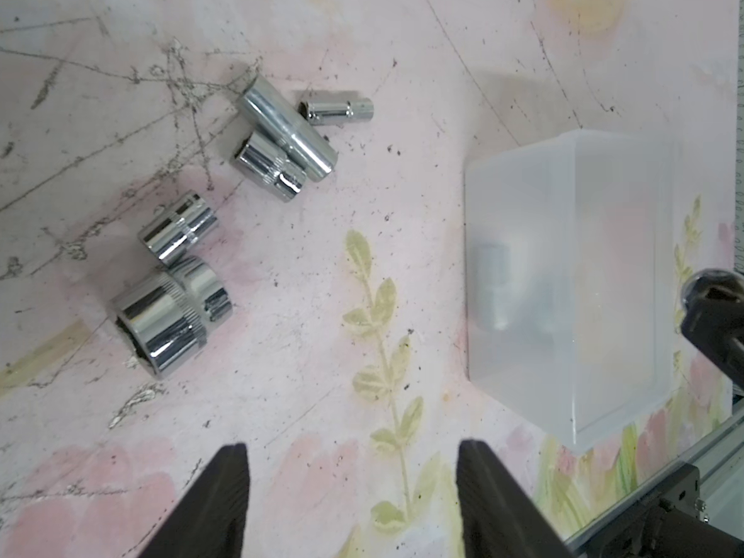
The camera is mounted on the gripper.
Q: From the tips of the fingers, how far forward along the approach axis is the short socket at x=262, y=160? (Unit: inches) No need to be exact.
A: The remaining forward travel before the fingers are even with the short socket at x=262, y=160 is 4 in.
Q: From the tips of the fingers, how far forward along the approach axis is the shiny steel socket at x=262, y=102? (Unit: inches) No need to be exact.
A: The remaining forward travel before the fingers are even with the shiny steel socket at x=262, y=102 is 4 in.
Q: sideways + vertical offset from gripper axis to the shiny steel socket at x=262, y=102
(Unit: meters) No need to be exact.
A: To center the shiny steel socket at x=262, y=102 on the tool axis, the gripper moves 0.04 m to the left and 0.05 m up.
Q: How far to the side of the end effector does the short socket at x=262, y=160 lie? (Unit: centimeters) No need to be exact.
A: The arm's lateral step to align the jaws with the short socket at x=262, y=160 is 4 cm to the left.
